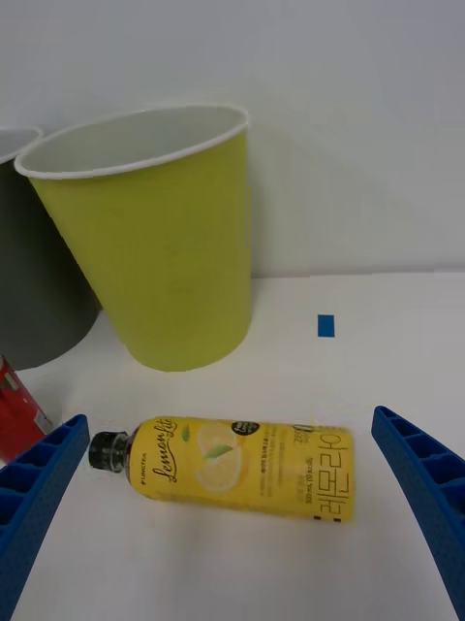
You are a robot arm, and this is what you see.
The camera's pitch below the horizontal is 39 degrees.
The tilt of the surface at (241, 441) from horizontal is 1 degree.
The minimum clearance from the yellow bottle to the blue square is 0.16 meters.
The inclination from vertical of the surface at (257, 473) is 53 degrees.
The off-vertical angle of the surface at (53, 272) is 6 degrees.
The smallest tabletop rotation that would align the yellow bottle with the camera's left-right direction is 9 degrees.
